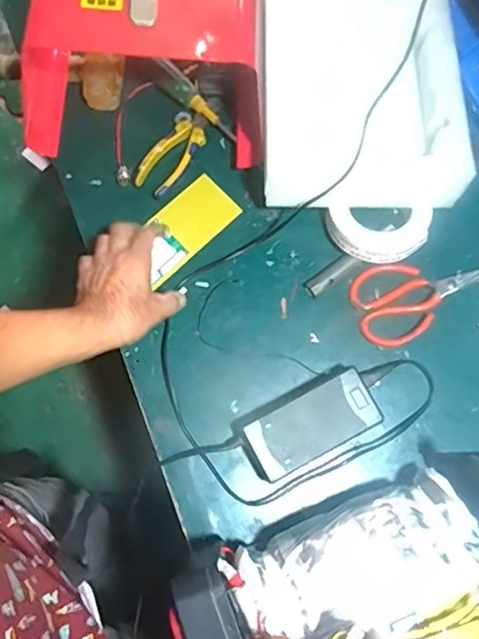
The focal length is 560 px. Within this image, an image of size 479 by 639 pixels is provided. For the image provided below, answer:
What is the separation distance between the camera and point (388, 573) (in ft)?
1.721

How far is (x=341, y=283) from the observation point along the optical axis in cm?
68.8

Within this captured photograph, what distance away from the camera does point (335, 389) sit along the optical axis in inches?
24.45

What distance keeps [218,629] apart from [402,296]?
417 mm

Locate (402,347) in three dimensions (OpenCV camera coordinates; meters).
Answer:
(0.196, 0.034, 0.675)

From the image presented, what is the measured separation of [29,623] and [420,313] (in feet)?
1.732

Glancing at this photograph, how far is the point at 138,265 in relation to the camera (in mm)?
576

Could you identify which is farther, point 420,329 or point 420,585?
point 420,329

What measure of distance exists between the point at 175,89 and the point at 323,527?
539 mm

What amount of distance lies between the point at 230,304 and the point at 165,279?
0.281 feet

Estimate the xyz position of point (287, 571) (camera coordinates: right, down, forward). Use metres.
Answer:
(0.046, 0.241, 0.534)

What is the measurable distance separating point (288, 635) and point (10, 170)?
136.2 cm

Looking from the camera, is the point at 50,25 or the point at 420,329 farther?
the point at 420,329

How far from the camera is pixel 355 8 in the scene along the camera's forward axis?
695 millimetres

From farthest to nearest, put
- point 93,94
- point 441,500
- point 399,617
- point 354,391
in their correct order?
point 93,94 → point 354,391 → point 441,500 → point 399,617

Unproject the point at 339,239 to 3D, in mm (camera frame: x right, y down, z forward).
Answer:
(119, -96, 664)

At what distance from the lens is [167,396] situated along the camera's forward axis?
0.662 metres

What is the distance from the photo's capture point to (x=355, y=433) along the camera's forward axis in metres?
0.618

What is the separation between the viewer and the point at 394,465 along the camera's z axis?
25.89 inches

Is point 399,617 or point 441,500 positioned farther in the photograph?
point 441,500

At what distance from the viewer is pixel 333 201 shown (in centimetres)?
67.2

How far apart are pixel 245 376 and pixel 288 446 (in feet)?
0.340

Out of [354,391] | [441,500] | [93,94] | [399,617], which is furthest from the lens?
[93,94]
